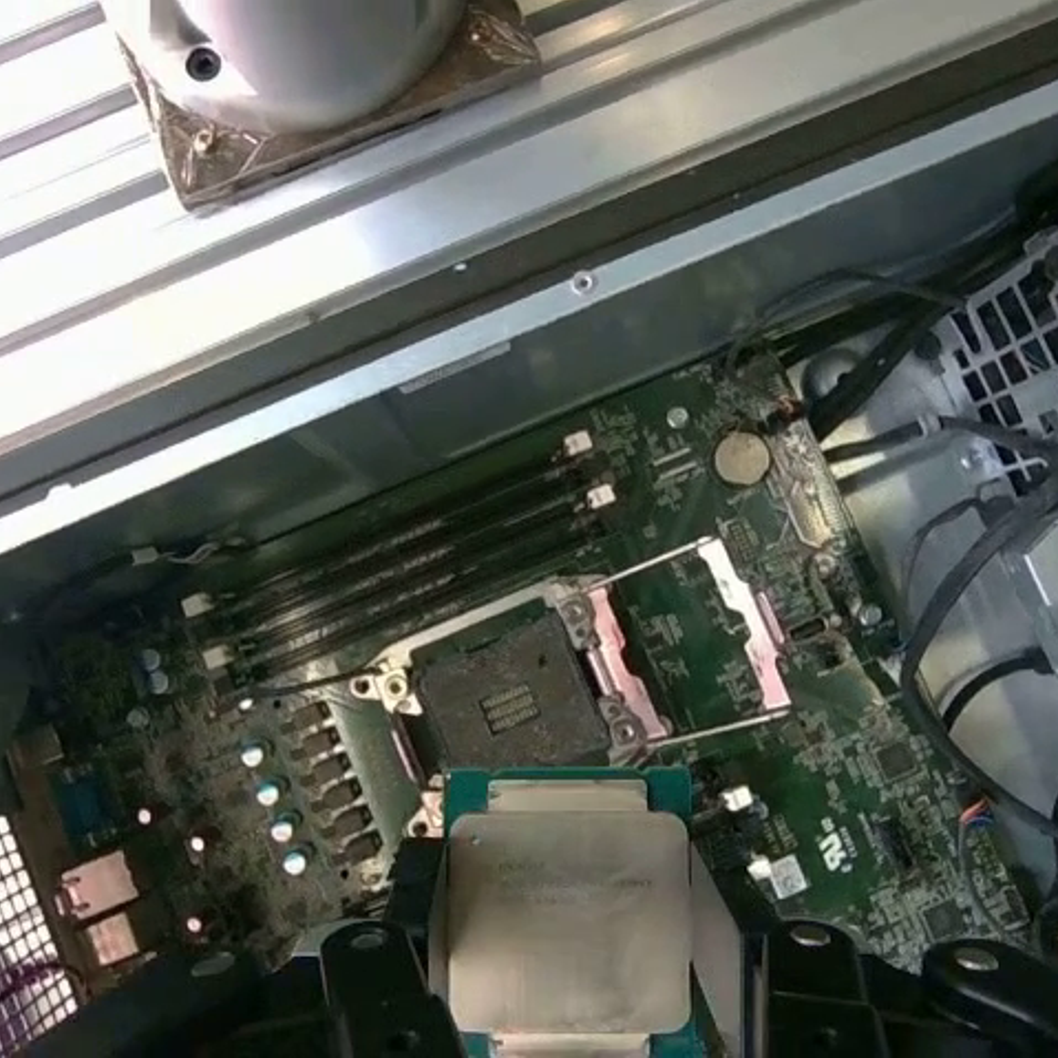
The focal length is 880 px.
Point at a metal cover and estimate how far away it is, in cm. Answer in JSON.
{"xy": [568, 904], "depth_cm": 15.3}
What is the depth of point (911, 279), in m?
0.323
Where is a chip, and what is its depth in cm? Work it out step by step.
Pixel: (509, 703)
Edges: (432, 740), (585, 681)
Size in the image = √((585 - 432)² + (740 - 681)²) = 164 px
Real size ≈ 5.9 cm
Depth = focal length × real size / size in the image = 880 × 5.9 / 164 = 31.7 cm
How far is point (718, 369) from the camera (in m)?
0.326
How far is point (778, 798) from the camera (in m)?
0.316
